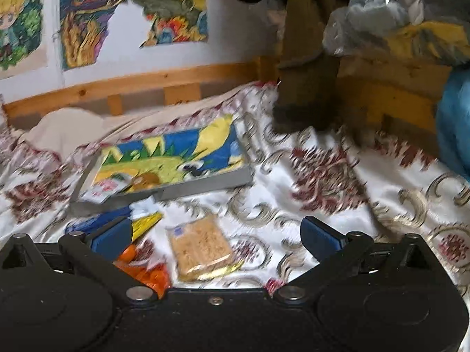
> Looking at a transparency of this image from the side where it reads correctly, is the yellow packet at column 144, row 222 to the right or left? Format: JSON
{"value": "left"}
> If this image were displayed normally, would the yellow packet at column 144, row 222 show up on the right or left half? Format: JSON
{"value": "left"}
